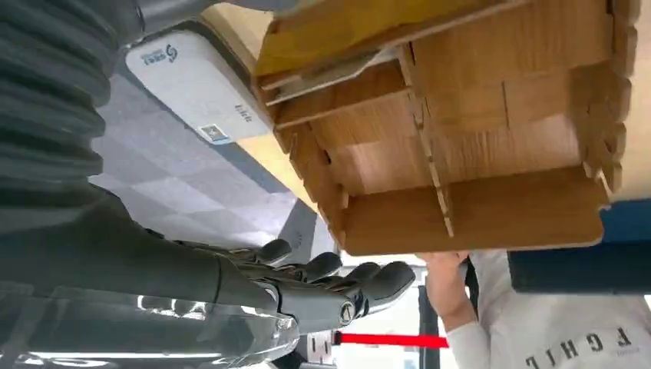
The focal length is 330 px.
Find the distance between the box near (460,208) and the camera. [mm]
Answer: 273
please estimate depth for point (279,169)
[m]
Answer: 0.451
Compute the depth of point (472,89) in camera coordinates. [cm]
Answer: 21.5
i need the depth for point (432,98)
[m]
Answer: 0.225
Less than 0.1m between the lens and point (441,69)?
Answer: No
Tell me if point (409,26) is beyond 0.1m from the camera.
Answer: Yes
